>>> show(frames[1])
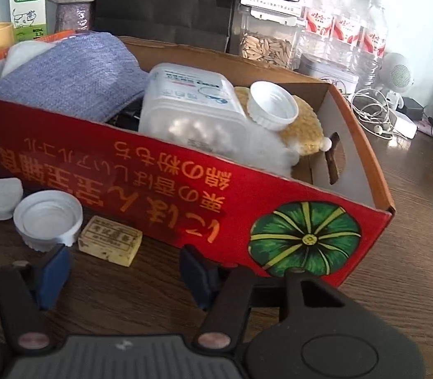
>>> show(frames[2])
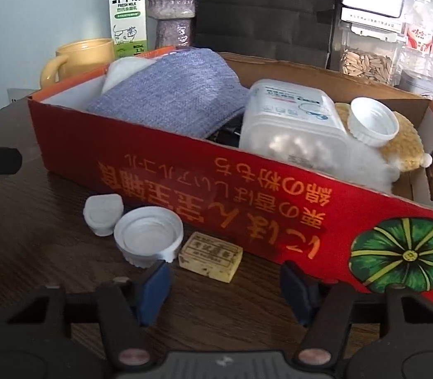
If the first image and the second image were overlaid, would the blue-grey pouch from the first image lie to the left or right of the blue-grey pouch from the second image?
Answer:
left
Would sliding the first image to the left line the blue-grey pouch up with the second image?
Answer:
no
